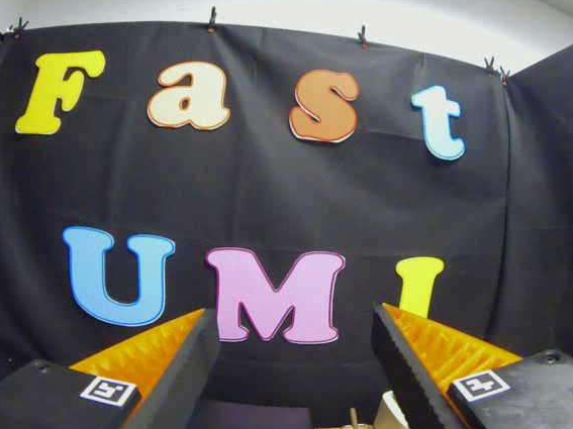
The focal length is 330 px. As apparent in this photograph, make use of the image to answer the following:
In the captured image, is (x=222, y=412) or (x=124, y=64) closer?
(x=222, y=412)

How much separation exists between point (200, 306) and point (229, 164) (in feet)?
1.52

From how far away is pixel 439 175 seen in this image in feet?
3.20

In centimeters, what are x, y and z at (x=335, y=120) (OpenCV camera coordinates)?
(14.6, -32.3, 95.3)

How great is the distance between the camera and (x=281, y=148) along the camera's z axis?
92.5 centimetres

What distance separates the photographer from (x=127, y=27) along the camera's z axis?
90.5 cm

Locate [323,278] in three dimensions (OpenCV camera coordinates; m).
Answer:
(0.102, 0.205, 0.905)

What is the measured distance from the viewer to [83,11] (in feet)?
4.54

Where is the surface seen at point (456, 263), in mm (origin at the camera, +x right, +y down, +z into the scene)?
(536, 198, 955)

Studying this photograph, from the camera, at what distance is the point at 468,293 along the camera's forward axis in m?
0.95

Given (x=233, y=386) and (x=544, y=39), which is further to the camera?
(x=544, y=39)

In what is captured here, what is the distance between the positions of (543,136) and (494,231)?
1.543ft

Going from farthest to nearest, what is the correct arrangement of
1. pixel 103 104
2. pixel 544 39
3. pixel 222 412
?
pixel 544 39, pixel 103 104, pixel 222 412

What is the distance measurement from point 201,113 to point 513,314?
129.7 cm

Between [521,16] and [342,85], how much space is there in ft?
7.78

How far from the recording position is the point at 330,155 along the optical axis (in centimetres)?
94.2

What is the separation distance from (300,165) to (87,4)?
75.59 inches

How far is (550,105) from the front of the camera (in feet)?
2.94

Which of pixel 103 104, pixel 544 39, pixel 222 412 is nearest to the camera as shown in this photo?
pixel 222 412

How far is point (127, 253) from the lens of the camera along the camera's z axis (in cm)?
85.3

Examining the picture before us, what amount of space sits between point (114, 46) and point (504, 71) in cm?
163.6

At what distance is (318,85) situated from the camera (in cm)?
96.2
